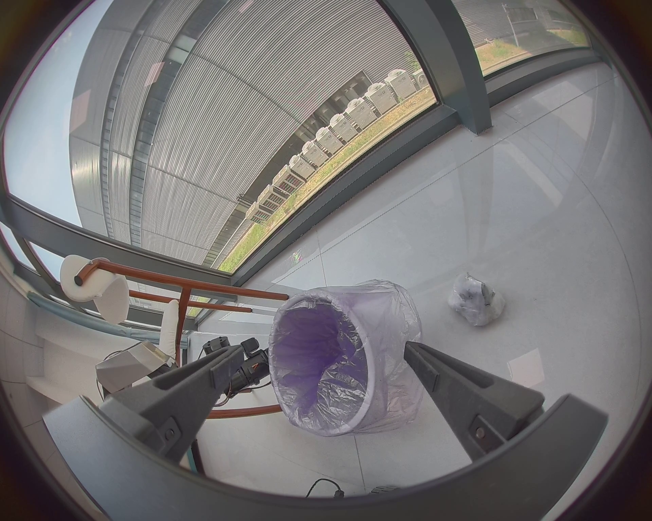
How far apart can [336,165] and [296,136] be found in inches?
6.38

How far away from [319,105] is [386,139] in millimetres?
230

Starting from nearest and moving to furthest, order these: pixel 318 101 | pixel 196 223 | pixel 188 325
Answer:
pixel 318 101
pixel 196 223
pixel 188 325

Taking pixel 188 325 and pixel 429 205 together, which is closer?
pixel 429 205

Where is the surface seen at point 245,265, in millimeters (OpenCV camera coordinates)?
(-450, 22, 945)

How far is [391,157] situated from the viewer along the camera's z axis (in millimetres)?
452

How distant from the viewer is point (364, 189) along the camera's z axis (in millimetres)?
546

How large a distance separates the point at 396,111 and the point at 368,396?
25.42 inches

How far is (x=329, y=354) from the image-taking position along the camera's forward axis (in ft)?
1.06

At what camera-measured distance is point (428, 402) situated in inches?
10.89

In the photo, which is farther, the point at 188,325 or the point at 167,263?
the point at 188,325

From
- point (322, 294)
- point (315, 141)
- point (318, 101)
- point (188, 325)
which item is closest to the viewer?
point (322, 294)

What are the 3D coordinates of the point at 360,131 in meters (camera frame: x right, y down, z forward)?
(0.107, -0.385, 0.446)

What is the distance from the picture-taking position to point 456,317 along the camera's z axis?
0.30 m

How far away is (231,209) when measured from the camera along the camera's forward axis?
0.64m

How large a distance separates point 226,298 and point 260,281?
0.35m

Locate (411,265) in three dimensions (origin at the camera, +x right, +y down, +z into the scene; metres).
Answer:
(0.205, 0.011, 0.394)

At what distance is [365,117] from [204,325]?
6.854ft

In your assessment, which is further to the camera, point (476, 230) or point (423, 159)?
point (423, 159)

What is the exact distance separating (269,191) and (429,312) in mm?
626

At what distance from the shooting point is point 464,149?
33.1 centimetres

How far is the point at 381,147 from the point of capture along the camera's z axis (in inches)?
18.68

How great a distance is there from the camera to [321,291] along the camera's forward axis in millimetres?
252
